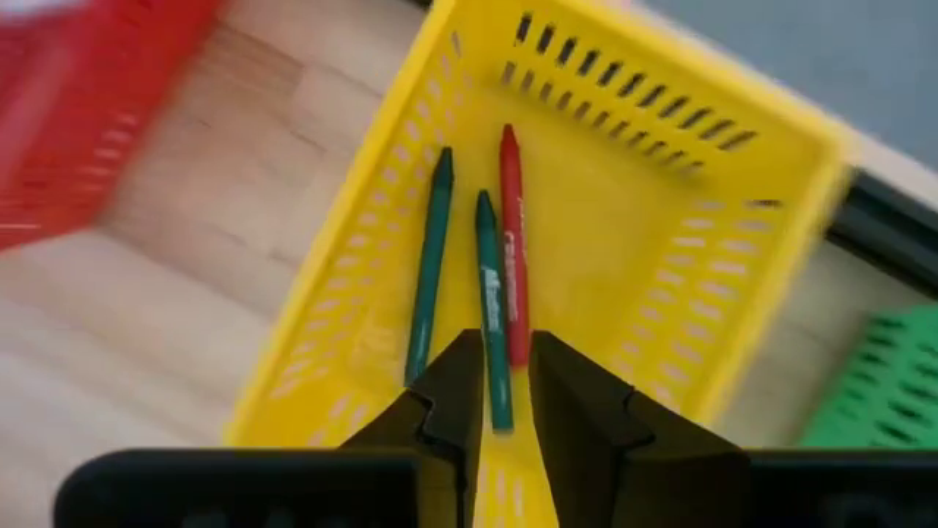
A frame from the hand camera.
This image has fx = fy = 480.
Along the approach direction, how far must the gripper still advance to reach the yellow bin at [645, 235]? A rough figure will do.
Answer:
0.07 m.
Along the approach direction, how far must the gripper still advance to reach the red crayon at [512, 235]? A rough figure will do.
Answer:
0.07 m.
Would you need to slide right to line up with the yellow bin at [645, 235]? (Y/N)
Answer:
Y.
